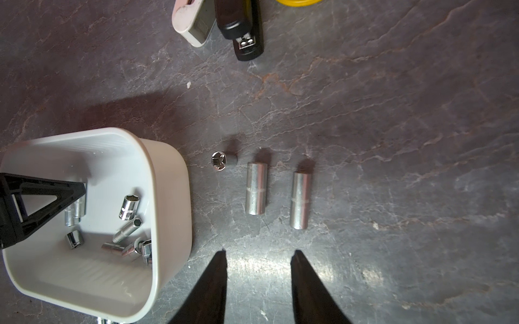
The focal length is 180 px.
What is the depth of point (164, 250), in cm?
15.6
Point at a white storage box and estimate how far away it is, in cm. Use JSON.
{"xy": [107, 286], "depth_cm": 20.5}
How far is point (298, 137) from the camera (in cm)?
17.7
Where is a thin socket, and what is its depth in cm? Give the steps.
Pixel: (256, 169)
Opposite edges: (255, 214), (257, 162)
Size in pixels = √((257 - 255)² + (214 - 162)²) = 52 px
Physical size ≈ 4.7 cm
Distance from the camera = focal length × physical size / size in pixels = 180 × 4.7 / 52 = 16.3 cm
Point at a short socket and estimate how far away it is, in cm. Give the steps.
Pixel: (130, 204)
Opposite edges: (125, 220), (133, 195)
Size in pixels = √((133 - 125)² + (220 - 195)²) = 26 px
Physical size ≈ 3.2 cm
Distance from the camera = focal length × physical size / size in pixels = 180 × 3.2 / 26 = 22.2 cm
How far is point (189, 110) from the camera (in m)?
0.215
